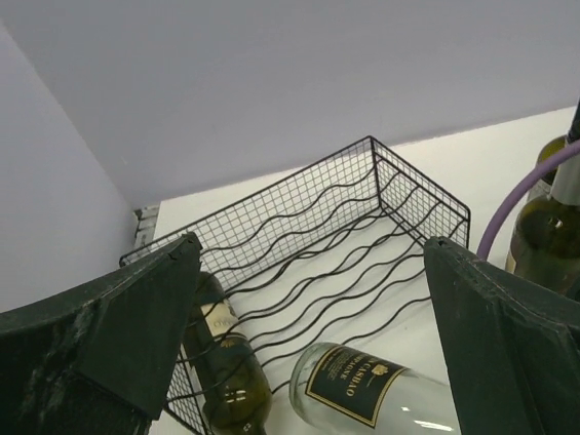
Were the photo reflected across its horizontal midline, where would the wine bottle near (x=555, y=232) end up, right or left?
right
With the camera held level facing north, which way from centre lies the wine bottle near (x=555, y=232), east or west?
east
